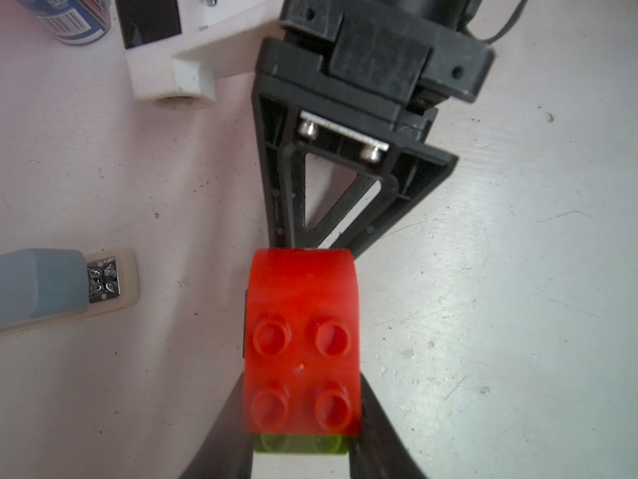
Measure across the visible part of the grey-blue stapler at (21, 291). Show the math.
Real span ≈ 3.6 cm
Endpoints: (14, 251), (28, 326)
Span in pixels = sqrt((28 - 14)^2 + (326 - 251)^2) = 76 px
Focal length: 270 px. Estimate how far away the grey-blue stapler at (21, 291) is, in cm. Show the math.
Depth = focal length * real span / span in pixels = 270 * 3.6 / 76 = 12.8 cm
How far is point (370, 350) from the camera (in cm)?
18.0
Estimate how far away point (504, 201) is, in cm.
18.9
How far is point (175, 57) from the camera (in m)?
0.107
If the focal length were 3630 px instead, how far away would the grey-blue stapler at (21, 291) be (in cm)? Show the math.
Depth = focal length * real span / span in pixels = 3630 * 3.6 / 76 = 171.9 cm
